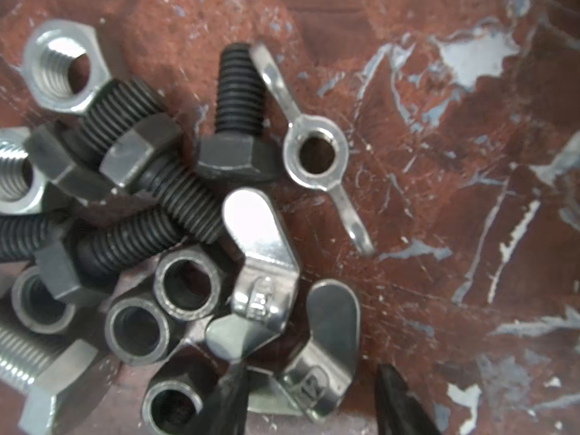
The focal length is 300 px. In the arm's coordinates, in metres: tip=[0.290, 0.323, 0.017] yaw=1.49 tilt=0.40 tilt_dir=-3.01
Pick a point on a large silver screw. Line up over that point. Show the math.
Large silver screw: pixel (62, 374)
Spot straight below the gripper: (305, 378)
Offset right in the picture ≈ -0.068 m
Offset up in the picture ≈ 0.007 m
Picture right, in the arm's axes = (cos(yaw), sin(yaw)) = (cos(1.49), sin(1.49)) = (0.081, 0.997)
Picture up, in the arm's axes = (-sin(yaw), cos(yaw)) = (-0.997, 0.081)
Move = offset right * picture right + offset up * picture up = -0.068 * (0.081, 0.997) + 0.007 * (-0.997, 0.081) = (-0.012, -0.067) m
Target = tip + move = (0.290, 0.323) + (-0.012, -0.067) = (0.278, 0.256) m
Distance to move = sqrt((-0.012)^2 + (-0.067)^2) = 0.068 m
Lined up already (within 0.02 m)? 0.068 >= 0.02, so no
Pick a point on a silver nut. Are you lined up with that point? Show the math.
Silver nut: pixel (62, 40)
Spot straight below the gripper: (305, 378)
Offset right in the picture ≈ -0.069 m
Offset up in the picture ≈ 0.095 m
Picture right, in the arm's axes = (cos(yaw), sin(yaw)) = (cos(1.49), sin(1.49)) = (0.081, 0.997)
Picture up, in the arm's axes = (-sin(yaw), cos(yaw)) = (-0.997, 0.081)
Move = offset right * picture right + offset up * picture up = -0.069 * (0.081, 0.997) + 0.095 * (-0.997, 0.081) = (-0.100, -0.061) m
Target = tip + move = (0.290, 0.323) + (-0.100, -0.061) = (0.190, 0.262) m
Distance to move = sqrt((-0.100)^2 + (-0.061)^2) = 0.117 m
Lined up (within 0.02 m)? 0.117 >= 0.02, so no
